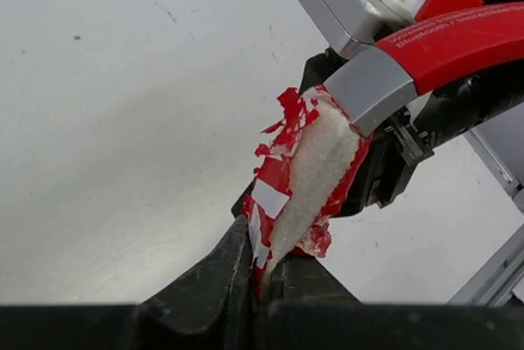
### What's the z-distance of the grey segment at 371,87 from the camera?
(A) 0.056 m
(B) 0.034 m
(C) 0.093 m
(C)

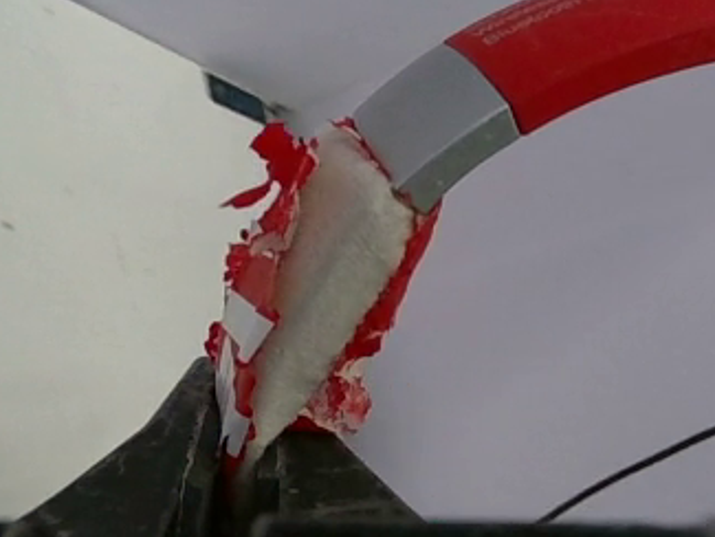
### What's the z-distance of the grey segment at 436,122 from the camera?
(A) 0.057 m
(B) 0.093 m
(B)

